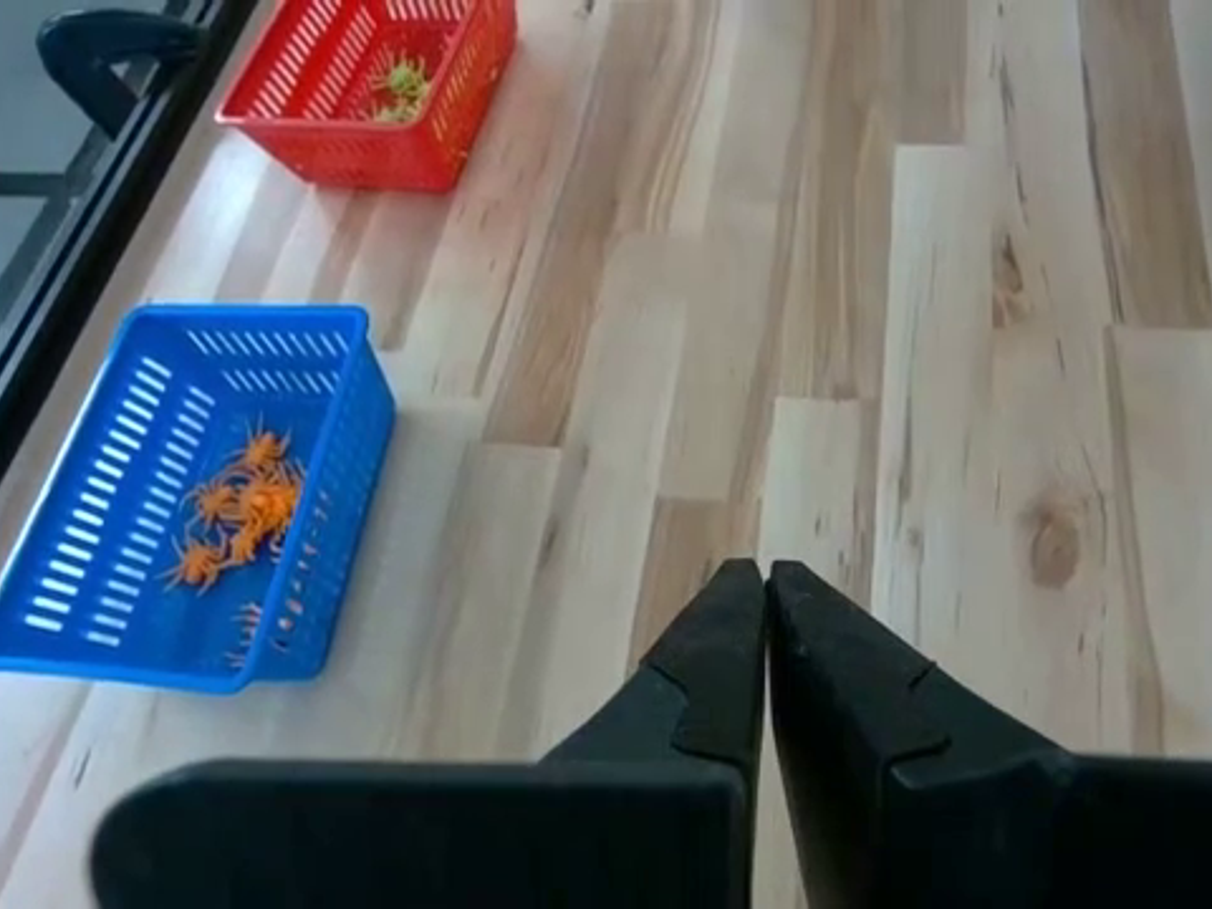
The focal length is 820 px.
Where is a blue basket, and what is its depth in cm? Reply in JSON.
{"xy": [215, 367], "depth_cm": 36.8}
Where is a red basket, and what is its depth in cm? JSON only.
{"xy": [311, 49], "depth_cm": 44.4}
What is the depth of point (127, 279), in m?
0.43
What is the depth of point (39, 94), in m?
1.97
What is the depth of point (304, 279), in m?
0.42
